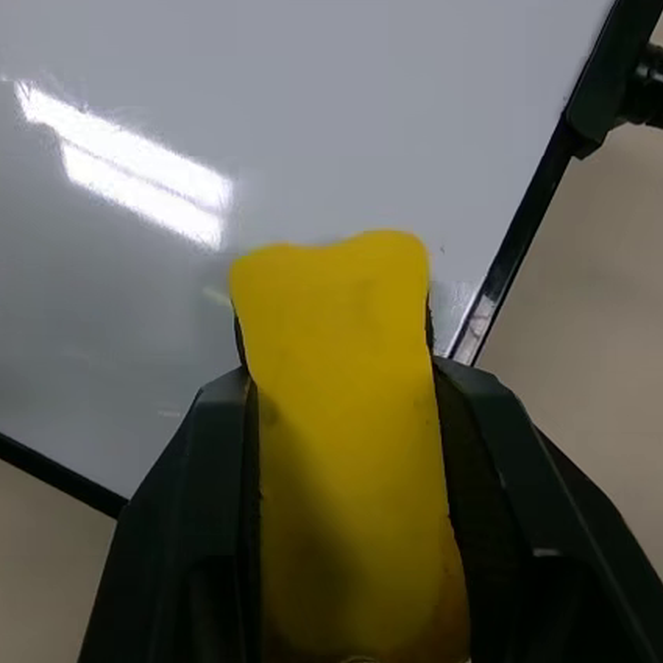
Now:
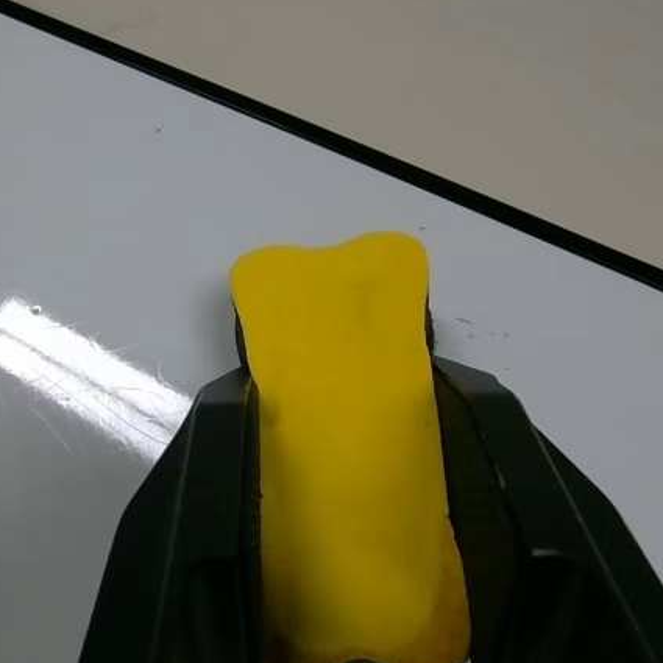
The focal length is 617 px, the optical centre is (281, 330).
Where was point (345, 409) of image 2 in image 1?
moved
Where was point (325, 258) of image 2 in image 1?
moved
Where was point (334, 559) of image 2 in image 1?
moved
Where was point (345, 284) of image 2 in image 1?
moved
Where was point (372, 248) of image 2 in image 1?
moved
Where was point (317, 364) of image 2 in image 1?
moved
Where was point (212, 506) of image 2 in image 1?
on the gripper
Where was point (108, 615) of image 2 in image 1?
on the gripper
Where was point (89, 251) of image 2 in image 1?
out of view
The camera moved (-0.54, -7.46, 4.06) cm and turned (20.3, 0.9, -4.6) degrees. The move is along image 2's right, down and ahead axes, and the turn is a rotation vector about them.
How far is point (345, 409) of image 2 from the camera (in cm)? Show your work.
Match in image 1: it moved, so can't triangulate
Estimated depth ~ 9.2 cm
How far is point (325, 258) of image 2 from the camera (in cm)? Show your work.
Match in image 1: it moved, so can't triangulate
Estimated depth ~ 10.7 cm
